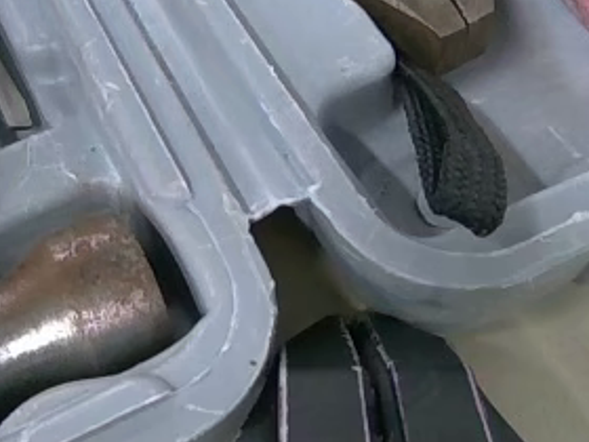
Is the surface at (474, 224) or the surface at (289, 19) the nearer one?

the surface at (474, 224)

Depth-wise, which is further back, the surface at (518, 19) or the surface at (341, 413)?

the surface at (518, 19)

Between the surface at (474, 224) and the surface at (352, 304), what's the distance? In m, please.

0.018 meters

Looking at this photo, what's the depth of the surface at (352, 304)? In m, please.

0.091 meters

